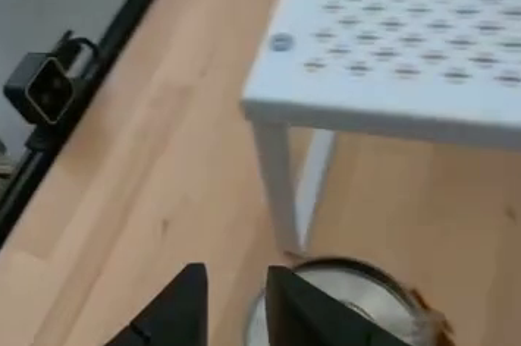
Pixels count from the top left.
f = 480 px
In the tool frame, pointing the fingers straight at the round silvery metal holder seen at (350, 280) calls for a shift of 5.6 cm right and 4.6 cm down.
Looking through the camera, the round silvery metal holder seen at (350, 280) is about 20.5 cm away.
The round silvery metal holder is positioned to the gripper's right.
